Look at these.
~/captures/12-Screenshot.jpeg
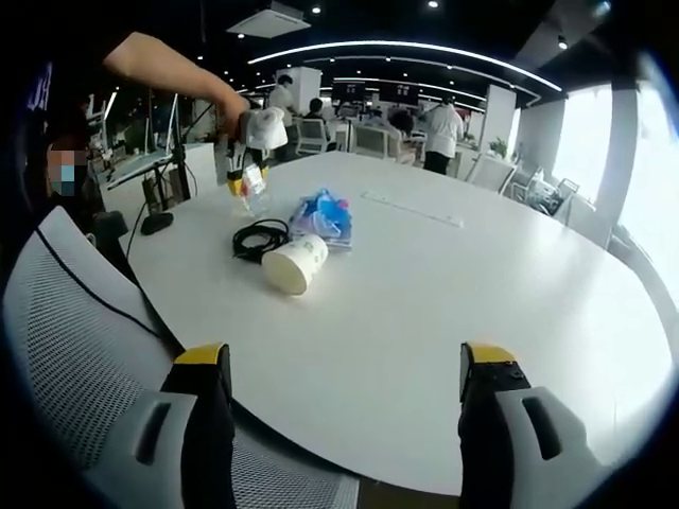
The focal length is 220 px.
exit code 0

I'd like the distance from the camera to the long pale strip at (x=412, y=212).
It's roughly 57.7 centimeters from the lens.

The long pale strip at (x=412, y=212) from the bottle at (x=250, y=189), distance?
Estimated: 40.5 centimeters.

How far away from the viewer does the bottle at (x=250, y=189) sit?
The camera is 41.8 centimeters from the bottle at (x=250, y=189).

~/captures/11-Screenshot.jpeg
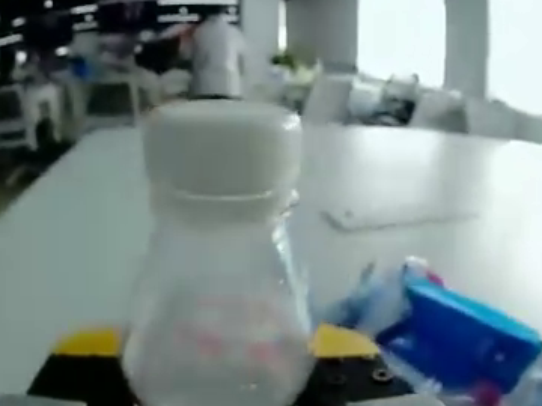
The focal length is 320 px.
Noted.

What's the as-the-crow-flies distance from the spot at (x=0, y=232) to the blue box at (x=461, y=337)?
It comes to 47.7 centimeters.

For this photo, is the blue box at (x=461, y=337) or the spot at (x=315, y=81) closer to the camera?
The blue box at (x=461, y=337) is nearer.

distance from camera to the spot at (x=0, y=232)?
Roughly 29.3 centimeters from the viewpoint.

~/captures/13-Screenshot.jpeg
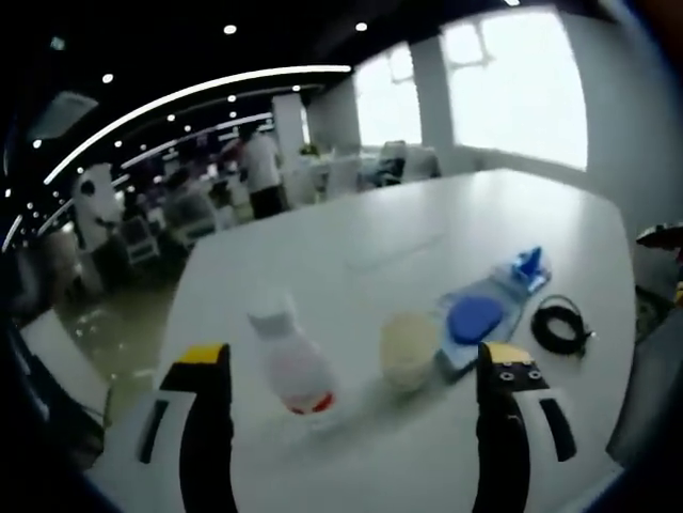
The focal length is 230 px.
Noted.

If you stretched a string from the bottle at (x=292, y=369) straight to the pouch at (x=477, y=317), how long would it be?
About 27.6 centimeters.

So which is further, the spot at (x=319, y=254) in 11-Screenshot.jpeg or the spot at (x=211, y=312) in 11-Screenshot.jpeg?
My answer is the spot at (x=319, y=254) in 11-Screenshot.jpeg.

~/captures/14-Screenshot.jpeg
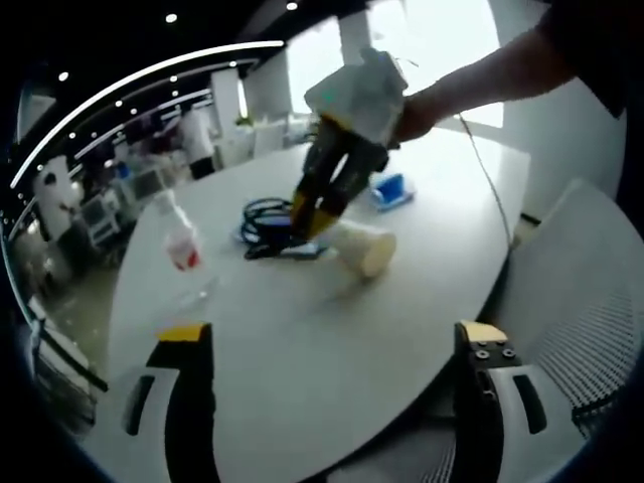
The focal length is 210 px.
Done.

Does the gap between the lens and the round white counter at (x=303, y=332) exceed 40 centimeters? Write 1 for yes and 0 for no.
0

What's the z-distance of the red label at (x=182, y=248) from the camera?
It's roughly 23.9 centimeters from the lens.

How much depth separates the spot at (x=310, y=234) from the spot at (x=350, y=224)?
Approximately 10.2 centimeters.

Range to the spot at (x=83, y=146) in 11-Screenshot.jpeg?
The spot at (x=83, y=146) in 11-Screenshot.jpeg sits about 63.4 centimeters away.

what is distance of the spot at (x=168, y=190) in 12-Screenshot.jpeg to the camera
Depth: 178.2 centimeters.

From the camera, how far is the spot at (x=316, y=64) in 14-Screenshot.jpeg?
Looks like 296.0 centimeters.

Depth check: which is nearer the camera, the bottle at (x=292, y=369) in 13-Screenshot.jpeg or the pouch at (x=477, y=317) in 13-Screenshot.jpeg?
That's the bottle.

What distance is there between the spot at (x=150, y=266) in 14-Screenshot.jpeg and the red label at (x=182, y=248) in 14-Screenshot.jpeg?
Looks like 26.1 centimeters.

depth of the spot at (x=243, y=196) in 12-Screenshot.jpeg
Looks like 42.8 centimeters.

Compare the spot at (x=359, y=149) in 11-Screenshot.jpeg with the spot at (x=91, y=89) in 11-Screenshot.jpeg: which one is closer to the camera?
It's the spot at (x=359, y=149) in 11-Screenshot.jpeg.

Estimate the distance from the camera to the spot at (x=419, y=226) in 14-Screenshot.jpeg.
Roughly 39.9 centimeters.

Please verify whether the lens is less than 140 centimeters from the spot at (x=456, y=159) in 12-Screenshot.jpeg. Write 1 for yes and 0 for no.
0

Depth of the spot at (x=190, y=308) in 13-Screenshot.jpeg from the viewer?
It's 40.1 centimeters away.

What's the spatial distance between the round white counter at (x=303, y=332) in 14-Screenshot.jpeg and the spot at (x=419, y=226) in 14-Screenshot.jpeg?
That's roughly 29.4 centimeters.

